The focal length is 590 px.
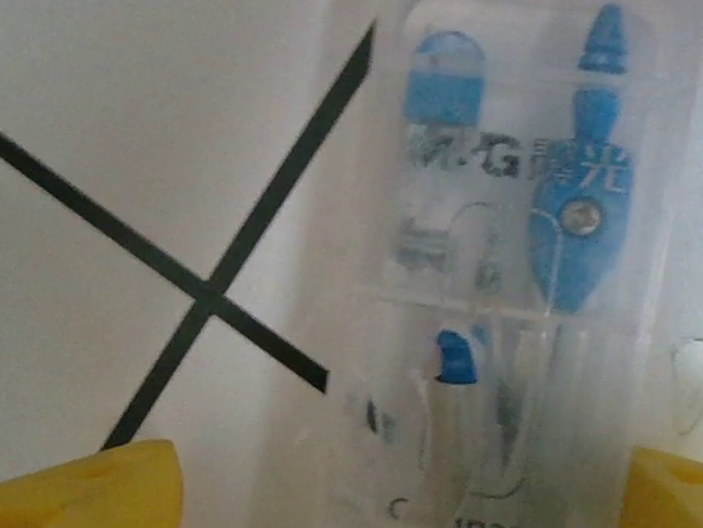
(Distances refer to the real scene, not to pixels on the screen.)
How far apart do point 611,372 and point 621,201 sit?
25mm

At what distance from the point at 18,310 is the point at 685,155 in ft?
0.374

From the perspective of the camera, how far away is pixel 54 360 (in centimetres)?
10.7

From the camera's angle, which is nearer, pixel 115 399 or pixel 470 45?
pixel 470 45

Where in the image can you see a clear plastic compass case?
[512, 274]

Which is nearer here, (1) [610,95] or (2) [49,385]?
(1) [610,95]

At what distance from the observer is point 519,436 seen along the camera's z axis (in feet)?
0.277

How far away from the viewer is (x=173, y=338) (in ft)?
0.336

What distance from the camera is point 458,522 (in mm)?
88

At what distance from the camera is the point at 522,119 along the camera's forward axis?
0.268 ft

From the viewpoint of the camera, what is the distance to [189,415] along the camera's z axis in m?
0.103

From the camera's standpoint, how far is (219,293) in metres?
0.100

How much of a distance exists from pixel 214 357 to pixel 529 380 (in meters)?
0.052

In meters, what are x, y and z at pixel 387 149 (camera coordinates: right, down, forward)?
(0.005, -0.017, 0.087)

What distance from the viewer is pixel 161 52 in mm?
98

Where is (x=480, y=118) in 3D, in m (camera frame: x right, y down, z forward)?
(0.018, -0.021, 0.083)

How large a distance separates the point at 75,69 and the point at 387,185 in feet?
0.191

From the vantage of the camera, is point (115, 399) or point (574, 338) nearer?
point (574, 338)
